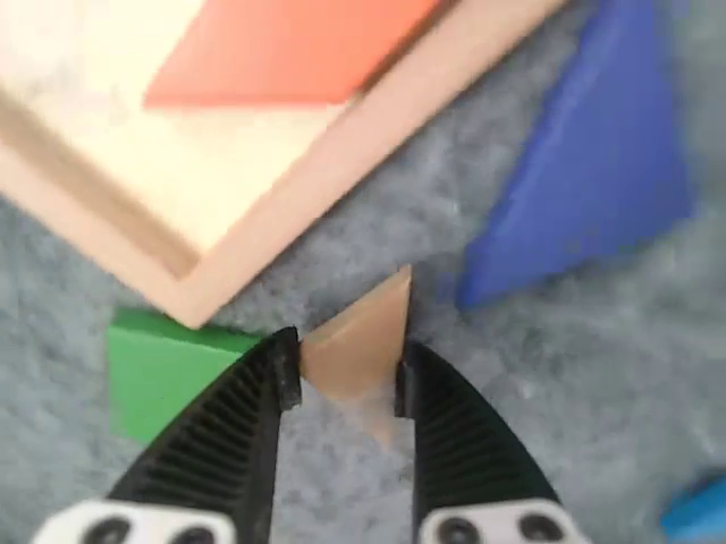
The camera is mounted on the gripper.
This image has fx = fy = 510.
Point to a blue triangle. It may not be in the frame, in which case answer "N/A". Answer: 596,183
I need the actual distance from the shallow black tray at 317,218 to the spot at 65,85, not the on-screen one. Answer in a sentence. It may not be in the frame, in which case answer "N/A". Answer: N/A
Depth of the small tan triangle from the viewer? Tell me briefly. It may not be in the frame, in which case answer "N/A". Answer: Maybe 11.3cm.
